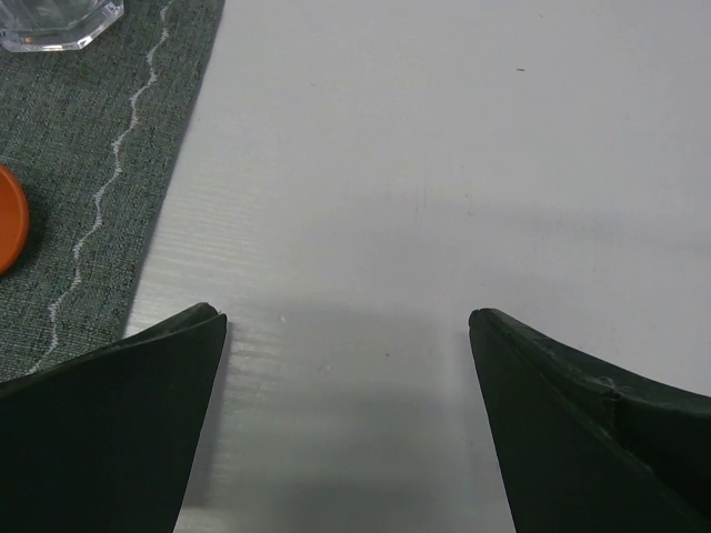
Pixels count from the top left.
<question>I need the actual distance from the point at (636, 368) to the point at (411, 284), not the on-screen one. Use a full sentence.</question>
<answer>The point at (636, 368) and the point at (411, 284) sit about 4.0 in from each other.</answer>
<question>Estimate, in the real 3D scene, the distance from the point at (330, 390) to the point at (207, 148). Use a full sentence.</question>
<answer>From the point at (330, 390) to the point at (207, 148) it is 4.3 in.</answer>
<question>I'm wondering how far the point at (533, 305) is from the point at (124, 405). Use a full sentence.</question>
<answer>Measured in 3D, the distance from the point at (124, 405) to the point at (533, 305) is 6.0 in.</answer>
<question>How far from the camera would you say the point at (251, 429) is? Use a full sentence.</question>
<answer>Judging by eye, the point at (251, 429) is 5.8 in from the camera.</answer>
<question>What's the z-distance of the point at (124, 405) from the camera? Use a full sentence.</question>
<answer>The distance from the camera to the point at (124, 405) is 3.4 in.</answer>
<question>Which is the more faraway one, the point at (330, 390) or the point at (533, 305)? Use a full sentence.</question>
<answer>Of the point at (330, 390) and the point at (533, 305), the one sitting further away is the point at (533, 305).</answer>
